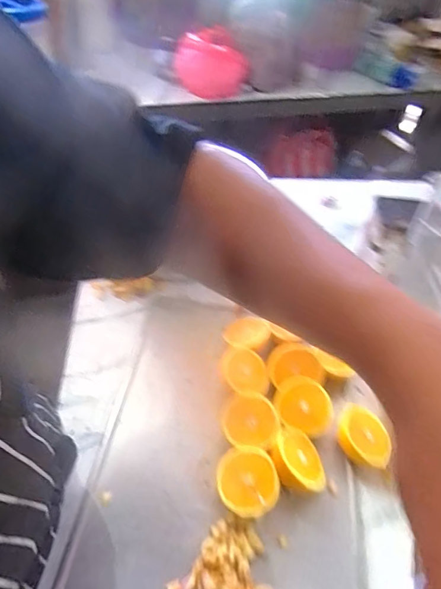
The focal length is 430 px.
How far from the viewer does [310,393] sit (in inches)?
23.32

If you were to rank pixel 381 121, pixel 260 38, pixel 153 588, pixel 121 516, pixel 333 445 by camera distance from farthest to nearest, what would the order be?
pixel 381 121 → pixel 260 38 → pixel 333 445 → pixel 121 516 → pixel 153 588

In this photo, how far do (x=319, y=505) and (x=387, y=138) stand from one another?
202.2 cm

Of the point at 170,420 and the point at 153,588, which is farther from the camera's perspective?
the point at 170,420

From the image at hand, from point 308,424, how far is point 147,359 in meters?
0.26

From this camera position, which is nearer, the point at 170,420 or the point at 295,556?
the point at 295,556

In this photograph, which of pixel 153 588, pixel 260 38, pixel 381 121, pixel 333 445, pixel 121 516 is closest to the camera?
pixel 153 588

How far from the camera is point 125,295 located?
0.75m

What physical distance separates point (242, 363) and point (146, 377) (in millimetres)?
145

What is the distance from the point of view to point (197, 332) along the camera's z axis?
0.70 metres

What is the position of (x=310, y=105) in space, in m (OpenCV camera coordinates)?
(0.363, -0.755, 1.712)

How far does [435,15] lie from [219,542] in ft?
8.35

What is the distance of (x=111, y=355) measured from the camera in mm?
663

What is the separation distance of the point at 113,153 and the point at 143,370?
443mm

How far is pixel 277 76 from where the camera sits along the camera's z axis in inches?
61.88

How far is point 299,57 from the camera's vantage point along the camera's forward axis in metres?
1.46

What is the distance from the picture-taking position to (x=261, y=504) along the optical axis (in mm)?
494

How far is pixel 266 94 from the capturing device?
1.60 m

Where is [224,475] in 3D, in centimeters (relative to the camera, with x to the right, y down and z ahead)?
(0.5, 22.0, 52.0)

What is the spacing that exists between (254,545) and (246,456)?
0.10 m

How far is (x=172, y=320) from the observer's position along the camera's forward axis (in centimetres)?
71.9

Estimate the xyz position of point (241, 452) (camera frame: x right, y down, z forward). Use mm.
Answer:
(26, 196, 532)
